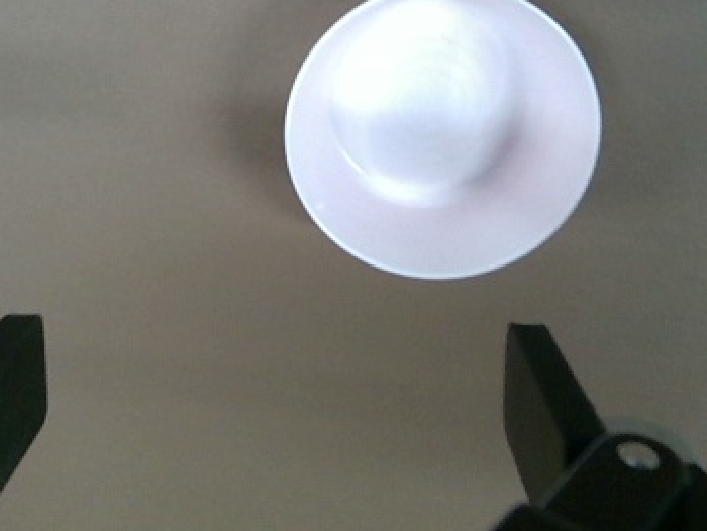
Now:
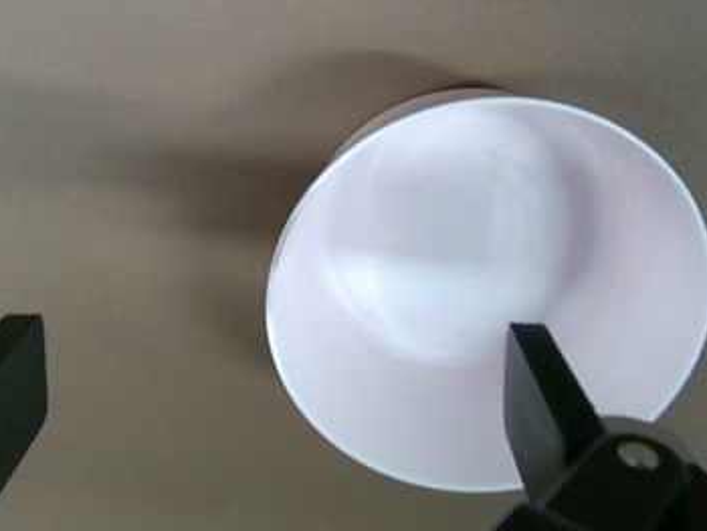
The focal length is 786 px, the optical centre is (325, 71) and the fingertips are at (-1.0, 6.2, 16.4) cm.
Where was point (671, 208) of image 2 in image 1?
[573, 77]
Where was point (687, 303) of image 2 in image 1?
[585, 141]
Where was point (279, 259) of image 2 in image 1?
[289, 121]
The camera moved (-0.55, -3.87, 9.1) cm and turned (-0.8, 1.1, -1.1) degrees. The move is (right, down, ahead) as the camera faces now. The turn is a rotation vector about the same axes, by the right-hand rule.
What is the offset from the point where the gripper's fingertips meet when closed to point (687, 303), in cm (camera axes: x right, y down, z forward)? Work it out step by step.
Match in image 1: (585, 141)
Lens distortion: small
Corrected for the turn = (585, 141) rotated by (0.8, -1.1, 1.1) degrees = (567, 134)
Shift in y = 134 - 303 = -169 px
Pixels from centre = 134 - 71 = 63 px
Depth = (focal length × move down - pixels from centre × move ahead) / shift = (786 × (-3.87) - 63 × 9.1) / (-169) = (-3041.82 - 573.3) / (-169) = -3615.12 / (-169) = 21.4 cm
Right of the camera ≈ 10.0 cm
Down from the camera ≈ 6.4 cm
From the fingertips = (right, down, depth) - fingertips = (10.0, 6.4, 21.4) - (-1.0, 6.2, 16.4) = (11.0, 0.2, 5.0) cm
Would the fingertips close on that exact spot? no
